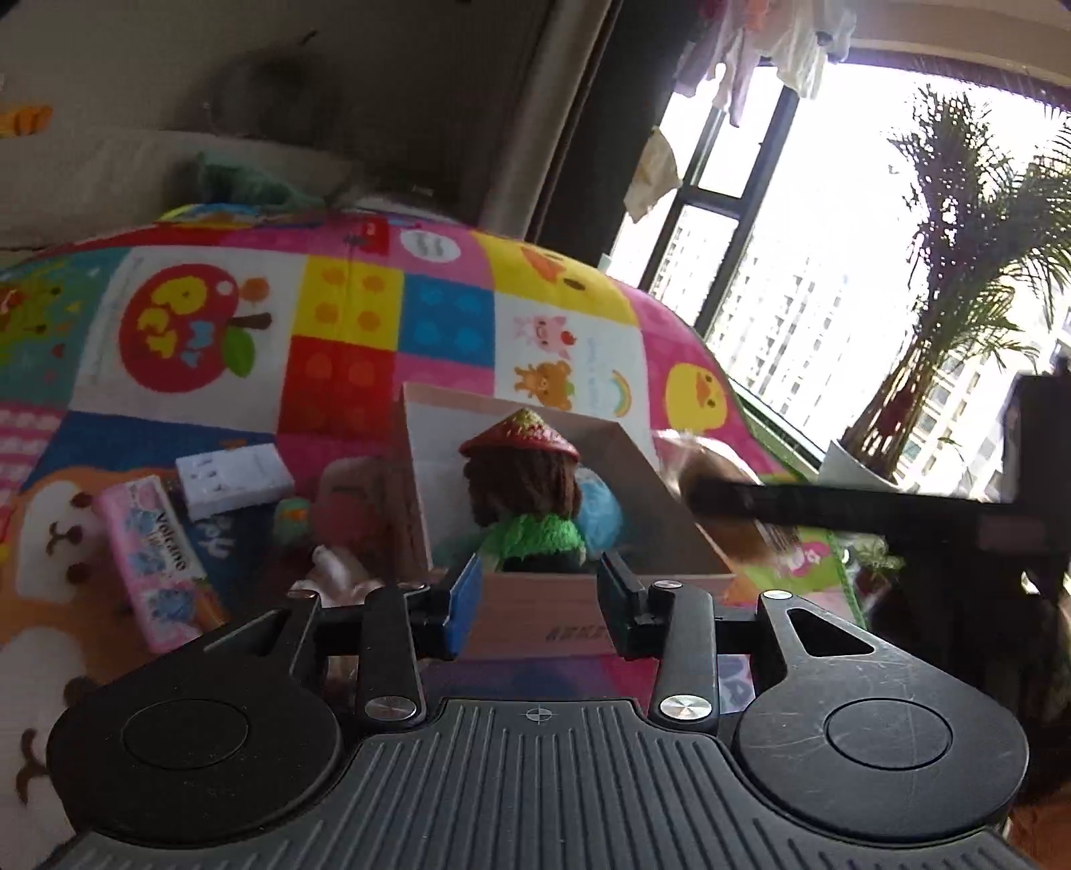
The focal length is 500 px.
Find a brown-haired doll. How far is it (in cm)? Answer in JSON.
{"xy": [522, 466], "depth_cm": 30.7}
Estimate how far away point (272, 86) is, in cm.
81.2
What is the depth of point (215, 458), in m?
0.284
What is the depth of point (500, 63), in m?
0.812
